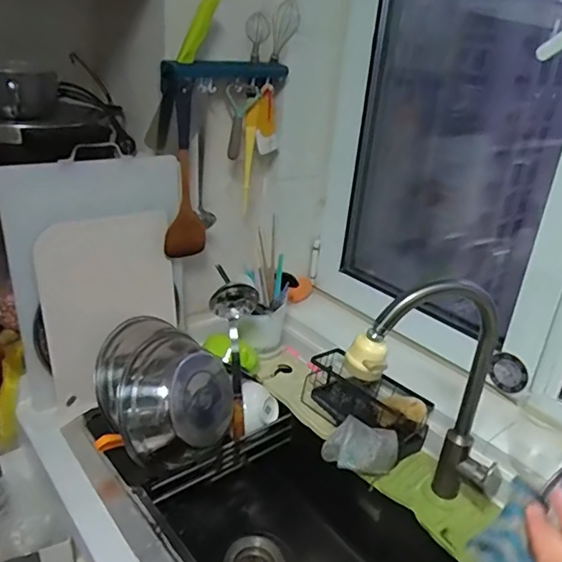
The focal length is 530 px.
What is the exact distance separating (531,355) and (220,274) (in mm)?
614

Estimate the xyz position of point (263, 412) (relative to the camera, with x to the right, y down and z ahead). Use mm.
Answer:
(-34, 254, 1014)

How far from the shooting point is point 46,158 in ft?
2.612

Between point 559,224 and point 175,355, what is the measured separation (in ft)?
2.184

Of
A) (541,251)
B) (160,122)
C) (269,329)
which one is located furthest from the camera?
(269,329)

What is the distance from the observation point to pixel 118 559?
0.729 meters

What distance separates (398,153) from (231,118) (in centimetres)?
45.9

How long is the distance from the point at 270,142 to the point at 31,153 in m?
0.490

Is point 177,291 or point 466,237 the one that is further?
point 466,237

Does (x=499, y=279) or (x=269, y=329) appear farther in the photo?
(x=499, y=279)

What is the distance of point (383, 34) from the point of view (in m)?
1.081

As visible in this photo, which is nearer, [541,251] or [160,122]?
[541,251]

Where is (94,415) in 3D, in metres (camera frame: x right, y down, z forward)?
(-0.337, 0.243, 0.951)

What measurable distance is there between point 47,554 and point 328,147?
0.927 m

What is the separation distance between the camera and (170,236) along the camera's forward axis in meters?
0.997

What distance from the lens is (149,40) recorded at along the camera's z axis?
0.923 metres

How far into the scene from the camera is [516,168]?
1805 mm

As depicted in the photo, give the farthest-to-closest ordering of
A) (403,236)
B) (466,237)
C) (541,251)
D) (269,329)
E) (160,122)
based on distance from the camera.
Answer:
(466,237)
(403,236)
(269,329)
(160,122)
(541,251)

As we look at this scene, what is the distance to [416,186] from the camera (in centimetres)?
138.6

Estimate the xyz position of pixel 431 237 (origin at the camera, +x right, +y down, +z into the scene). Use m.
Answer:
(0.429, -0.124, 1.503)

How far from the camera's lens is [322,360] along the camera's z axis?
1.044 m

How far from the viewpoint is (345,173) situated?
1199mm

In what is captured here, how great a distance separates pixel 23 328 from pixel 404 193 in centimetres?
94.1
